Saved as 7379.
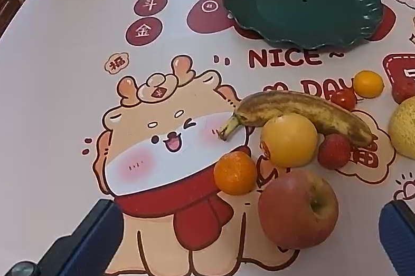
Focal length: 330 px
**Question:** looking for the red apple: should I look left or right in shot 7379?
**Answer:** Right.

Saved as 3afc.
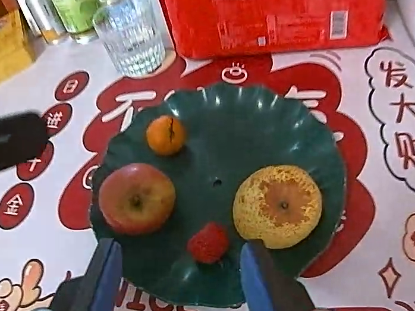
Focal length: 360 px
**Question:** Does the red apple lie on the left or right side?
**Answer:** Left.

